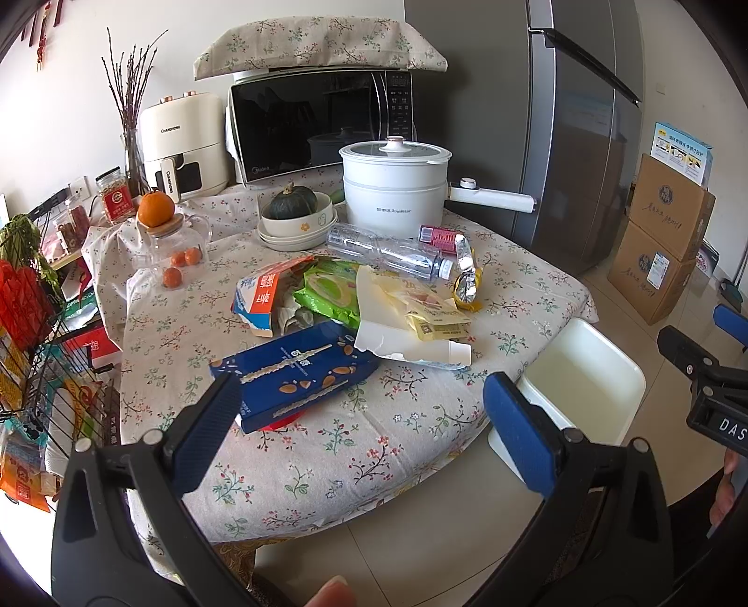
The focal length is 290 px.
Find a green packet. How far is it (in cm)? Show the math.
Location: (328, 292)
Opposite edges: (303, 273), (356, 297)
Size in the image = √((356 − 303)² + (297 − 273)²) = 58 px
True size ≈ 7.6 cm
Distance = focal length × true size / size in the image = 290 × 7.6 / 58 = 38.0 cm
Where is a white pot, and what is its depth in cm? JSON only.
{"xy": [396, 184], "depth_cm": 49.6}
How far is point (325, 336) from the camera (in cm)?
34.9
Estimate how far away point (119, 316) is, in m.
0.616
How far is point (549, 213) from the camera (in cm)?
59.7
